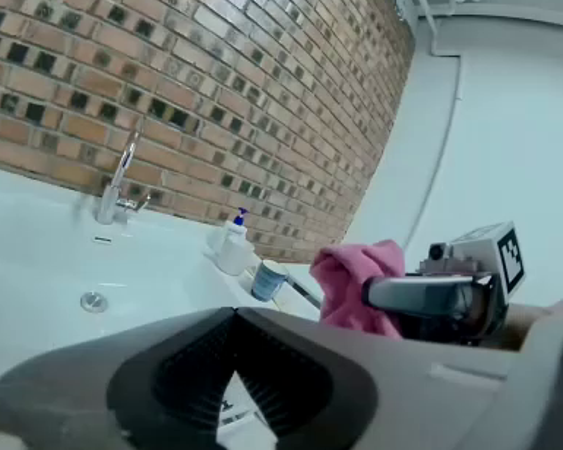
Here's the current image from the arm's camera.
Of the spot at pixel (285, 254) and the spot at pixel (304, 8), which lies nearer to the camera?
The spot at pixel (304, 8).

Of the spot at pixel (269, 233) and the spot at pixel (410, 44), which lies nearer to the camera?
The spot at pixel (269, 233).

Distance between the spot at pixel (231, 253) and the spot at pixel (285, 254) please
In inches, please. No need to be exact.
23 inches.

